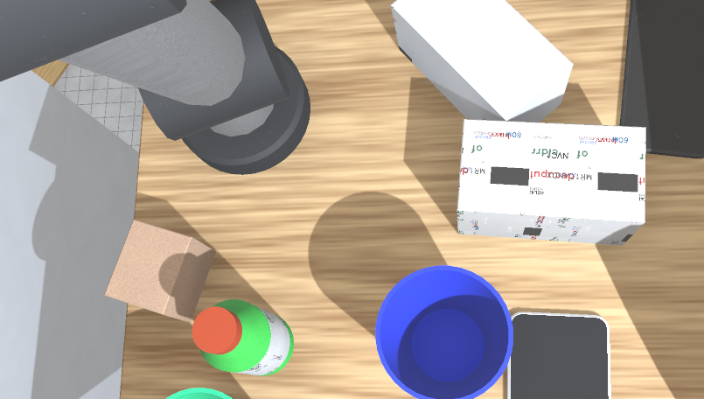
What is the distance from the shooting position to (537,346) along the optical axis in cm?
58.1

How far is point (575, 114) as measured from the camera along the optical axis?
63.1 cm

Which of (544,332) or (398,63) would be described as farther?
(398,63)

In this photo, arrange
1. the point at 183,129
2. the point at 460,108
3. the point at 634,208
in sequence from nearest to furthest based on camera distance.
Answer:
the point at 634,208, the point at 183,129, the point at 460,108

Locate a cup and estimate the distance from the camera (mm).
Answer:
(444, 334), 597 mm

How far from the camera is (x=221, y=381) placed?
0.62 metres

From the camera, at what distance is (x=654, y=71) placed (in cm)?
62.2

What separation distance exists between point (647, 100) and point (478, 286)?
230mm

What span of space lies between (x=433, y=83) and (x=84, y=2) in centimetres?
44.1

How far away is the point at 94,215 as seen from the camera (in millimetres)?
1193

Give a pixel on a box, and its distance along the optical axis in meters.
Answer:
(480, 52), 0.571 meters

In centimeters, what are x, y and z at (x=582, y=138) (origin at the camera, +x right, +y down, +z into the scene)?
(16.2, -4.3, 54.2)

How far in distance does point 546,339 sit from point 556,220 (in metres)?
0.10

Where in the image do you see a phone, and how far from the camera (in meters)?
[672, 69], 0.620 meters

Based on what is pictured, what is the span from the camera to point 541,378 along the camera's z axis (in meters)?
0.57

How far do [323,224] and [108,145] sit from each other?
72.1cm

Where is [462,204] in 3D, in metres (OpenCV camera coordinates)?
(0.078, 0.003, 0.542)

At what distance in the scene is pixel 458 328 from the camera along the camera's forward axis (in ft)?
1.96

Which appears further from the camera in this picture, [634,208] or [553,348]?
[553,348]

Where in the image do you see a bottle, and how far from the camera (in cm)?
(243, 339), 51.2 cm

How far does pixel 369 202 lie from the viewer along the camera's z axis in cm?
63.7
